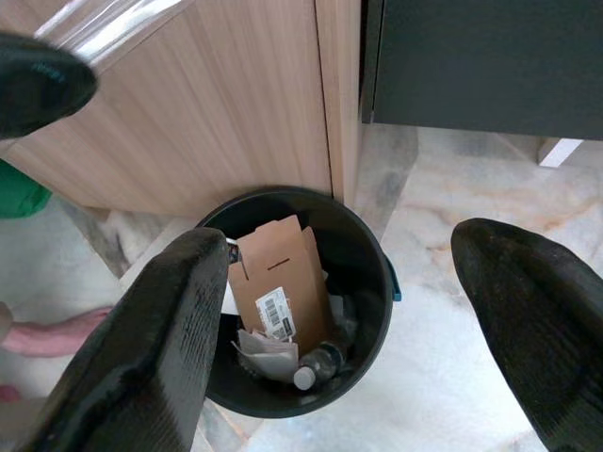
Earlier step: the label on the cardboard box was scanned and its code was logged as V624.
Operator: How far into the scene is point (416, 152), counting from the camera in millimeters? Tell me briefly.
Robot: The camera is 869 mm from point (416, 152).
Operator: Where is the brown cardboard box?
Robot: Inside the black bin.
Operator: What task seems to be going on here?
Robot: The gripper seems to be putting rubbish into a bin or taking something out of it.
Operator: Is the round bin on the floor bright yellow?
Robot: No, it's black.
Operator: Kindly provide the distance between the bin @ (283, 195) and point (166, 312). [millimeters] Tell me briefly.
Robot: I'd say 511 mm.
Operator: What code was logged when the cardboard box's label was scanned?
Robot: The code logged from the label was V624.
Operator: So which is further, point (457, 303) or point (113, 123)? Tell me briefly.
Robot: Point (457, 303) is the more distant one.
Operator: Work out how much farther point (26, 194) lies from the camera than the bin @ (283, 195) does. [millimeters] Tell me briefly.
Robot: Point (26, 194) is 348 mm farther back.
